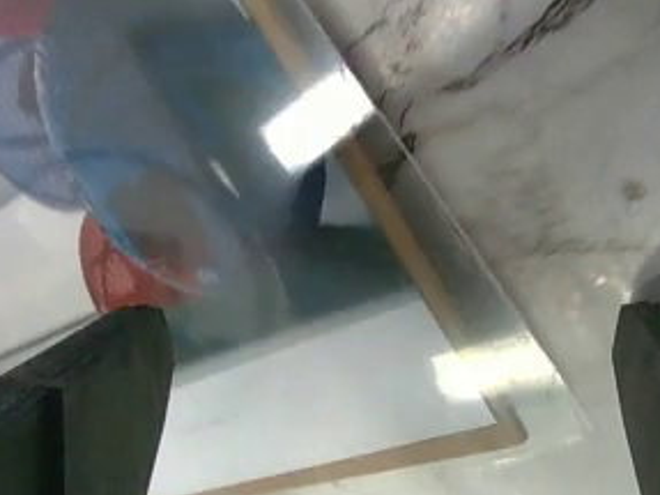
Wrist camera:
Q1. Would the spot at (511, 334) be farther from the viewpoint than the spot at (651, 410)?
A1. Yes

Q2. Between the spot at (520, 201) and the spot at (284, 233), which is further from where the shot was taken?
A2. spot at (284, 233)

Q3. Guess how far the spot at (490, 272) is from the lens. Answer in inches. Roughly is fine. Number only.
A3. 6

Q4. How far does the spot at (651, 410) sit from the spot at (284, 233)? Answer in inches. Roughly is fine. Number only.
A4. 3

